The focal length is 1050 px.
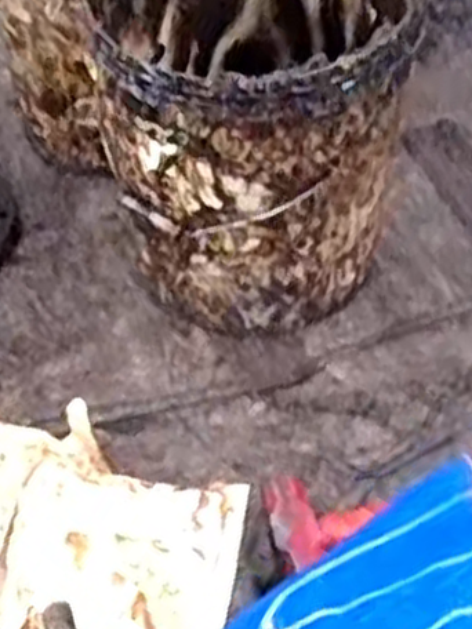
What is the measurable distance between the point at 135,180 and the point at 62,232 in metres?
0.23

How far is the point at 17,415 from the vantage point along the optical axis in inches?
38.43

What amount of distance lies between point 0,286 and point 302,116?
414mm

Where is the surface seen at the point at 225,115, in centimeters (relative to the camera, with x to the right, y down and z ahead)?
(-0.8, -15.7, 81.5)

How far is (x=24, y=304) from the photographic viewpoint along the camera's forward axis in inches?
41.69

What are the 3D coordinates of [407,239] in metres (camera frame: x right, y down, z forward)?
(0.177, -0.078, 1.074)

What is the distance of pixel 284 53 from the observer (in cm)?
104.5

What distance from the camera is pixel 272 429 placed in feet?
3.15

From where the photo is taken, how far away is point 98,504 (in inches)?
32.98

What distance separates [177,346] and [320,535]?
25.3 centimetres

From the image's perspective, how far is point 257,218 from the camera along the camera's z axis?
904 mm

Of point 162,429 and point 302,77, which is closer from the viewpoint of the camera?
point 302,77

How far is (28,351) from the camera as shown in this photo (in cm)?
101.9

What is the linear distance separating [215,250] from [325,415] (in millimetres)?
181

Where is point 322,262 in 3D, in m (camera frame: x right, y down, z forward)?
(0.079, -0.048, 0.963)

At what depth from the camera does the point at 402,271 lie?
1048 mm

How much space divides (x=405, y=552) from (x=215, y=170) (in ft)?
1.89

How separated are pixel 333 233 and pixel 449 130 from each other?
0.956ft

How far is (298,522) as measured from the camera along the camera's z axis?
0.85m
